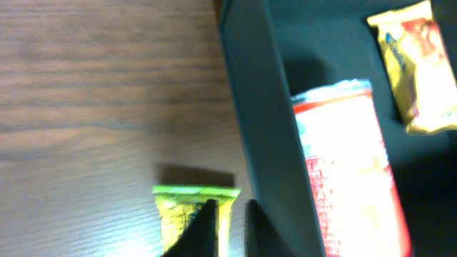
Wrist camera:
Estimate how far the yellow packet at (415, 54) sits to the left or right of the gripper tips.

Should be 147 mm right.

After a 300 mm push forward along its pointing axis, is the end effector still shy of the yellow packet at (415, 54)? True or false?

false

To center the gripper's aim on the yellow packet at (415, 54), which vertical direction in the camera picture?

That's a move up.

